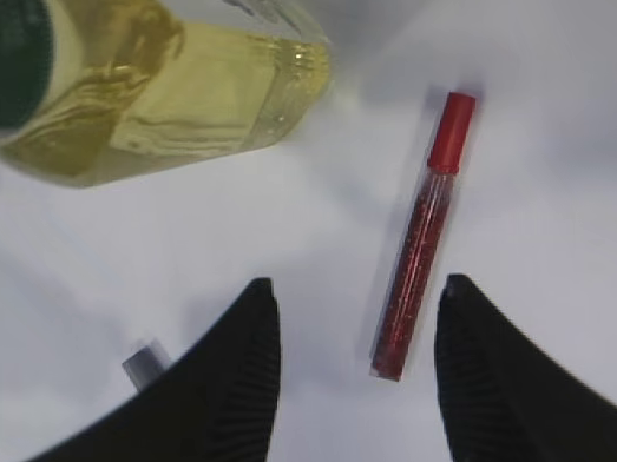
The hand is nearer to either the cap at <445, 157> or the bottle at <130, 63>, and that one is the bottle.
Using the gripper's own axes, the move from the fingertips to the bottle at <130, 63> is 2.1 inches left, 1.5 inches up and 1.6 inches forward.
